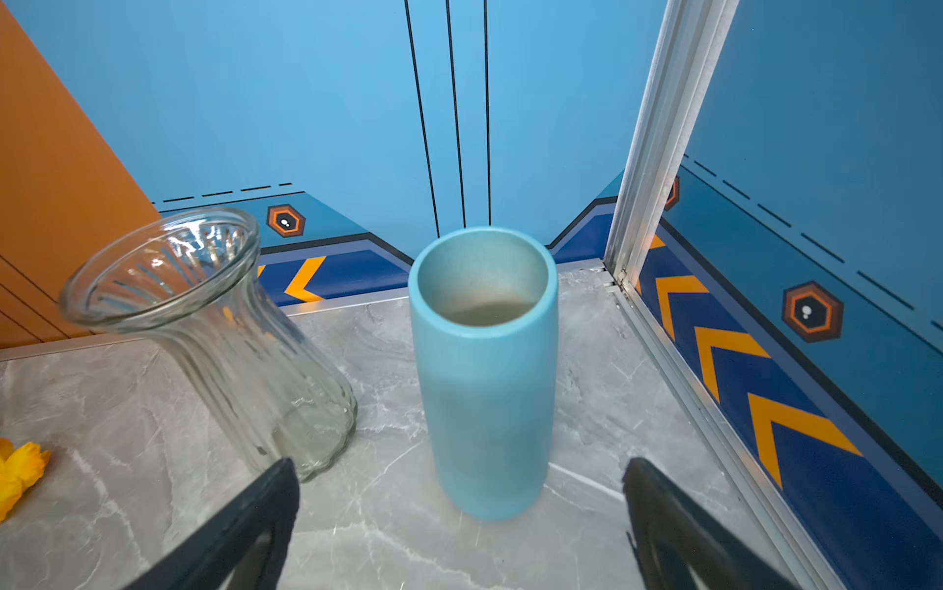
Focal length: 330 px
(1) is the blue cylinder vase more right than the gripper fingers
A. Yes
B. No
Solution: A
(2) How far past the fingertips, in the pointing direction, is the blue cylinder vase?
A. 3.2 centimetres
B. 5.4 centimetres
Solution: B
